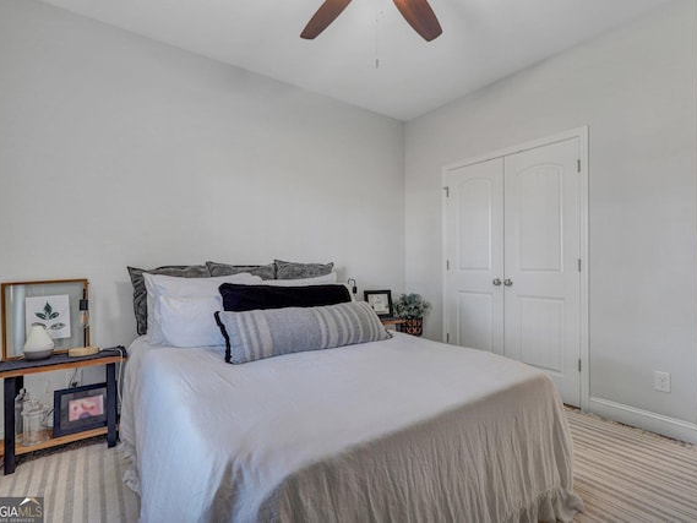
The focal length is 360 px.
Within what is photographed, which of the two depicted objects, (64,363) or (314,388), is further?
(64,363)

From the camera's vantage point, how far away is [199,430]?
3.58 ft

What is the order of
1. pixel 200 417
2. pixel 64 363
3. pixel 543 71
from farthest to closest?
pixel 543 71 → pixel 64 363 → pixel 200 417

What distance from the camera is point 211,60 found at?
9.36ft

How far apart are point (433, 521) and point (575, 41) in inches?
124

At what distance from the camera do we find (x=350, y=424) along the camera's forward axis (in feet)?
3.58

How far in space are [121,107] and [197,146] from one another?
1.68 feet

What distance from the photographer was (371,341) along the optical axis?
86.3 inches

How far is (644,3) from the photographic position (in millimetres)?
2219

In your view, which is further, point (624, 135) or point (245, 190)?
point (245, 190)

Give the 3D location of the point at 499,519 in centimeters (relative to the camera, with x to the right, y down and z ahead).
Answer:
(53, 91, 126)

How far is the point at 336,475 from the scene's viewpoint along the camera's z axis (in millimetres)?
937

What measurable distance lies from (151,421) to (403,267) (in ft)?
10.0

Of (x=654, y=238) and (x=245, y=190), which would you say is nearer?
(x=654, y=238)

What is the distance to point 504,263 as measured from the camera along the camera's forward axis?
3.16 m

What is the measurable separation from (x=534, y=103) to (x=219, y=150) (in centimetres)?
255

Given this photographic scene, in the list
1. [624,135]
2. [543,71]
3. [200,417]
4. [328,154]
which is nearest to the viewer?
[200,417]

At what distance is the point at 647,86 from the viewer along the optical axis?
2316 mm

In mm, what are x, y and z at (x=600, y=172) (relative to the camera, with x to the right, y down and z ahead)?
(1789, -632, 2525)

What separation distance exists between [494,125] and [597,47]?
0.87m

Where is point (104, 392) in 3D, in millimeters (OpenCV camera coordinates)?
(-1476, 796, 2247)

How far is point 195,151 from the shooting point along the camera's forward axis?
2772 mm

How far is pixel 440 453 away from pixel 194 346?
146 cm
